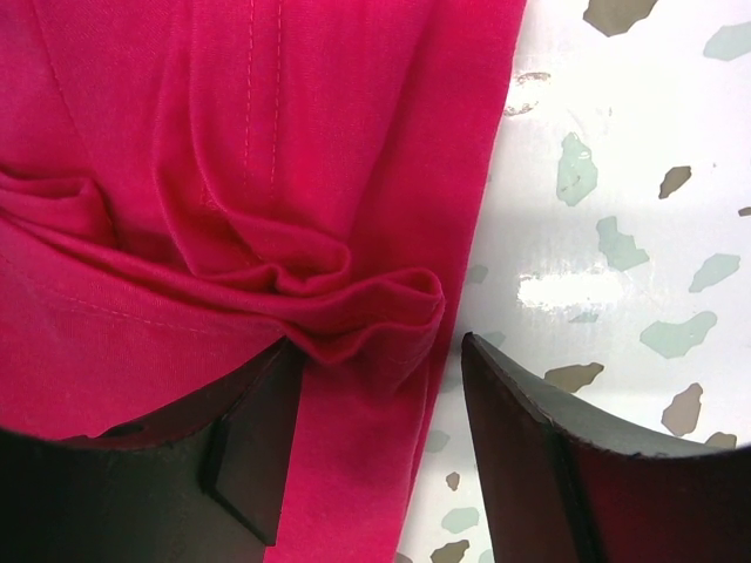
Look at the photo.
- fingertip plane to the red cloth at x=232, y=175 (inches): 0.9
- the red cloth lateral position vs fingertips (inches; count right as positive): -1.6
